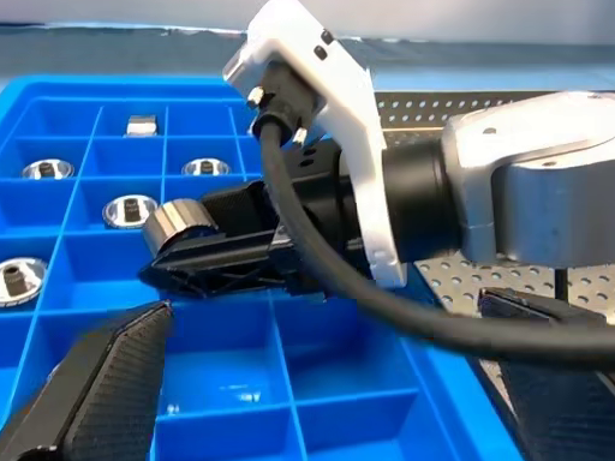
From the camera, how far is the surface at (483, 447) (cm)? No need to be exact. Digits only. 16
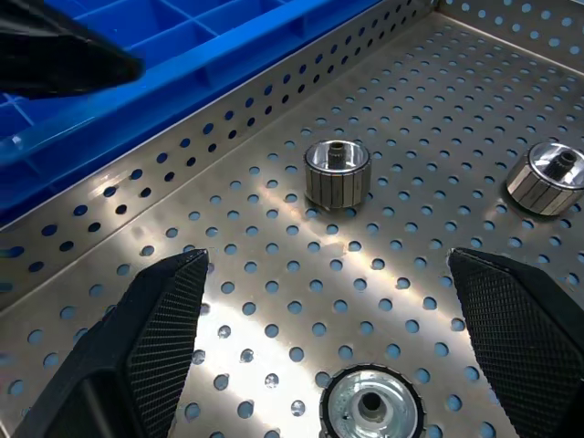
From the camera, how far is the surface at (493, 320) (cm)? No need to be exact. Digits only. 8
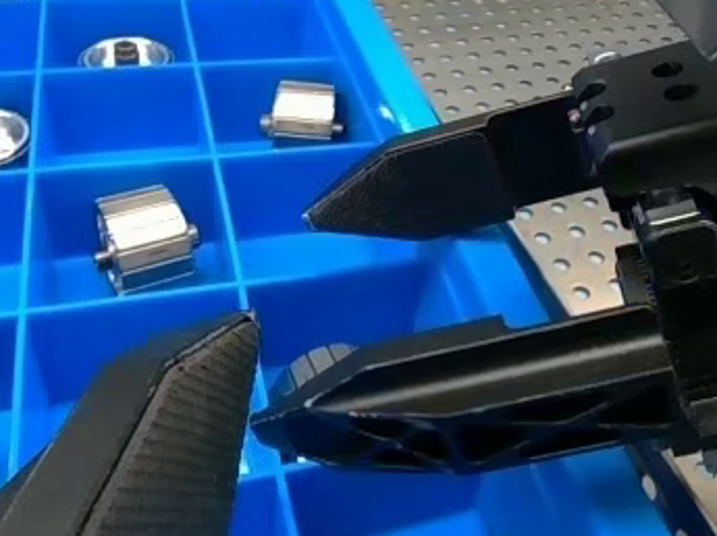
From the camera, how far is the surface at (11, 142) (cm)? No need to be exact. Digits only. 25
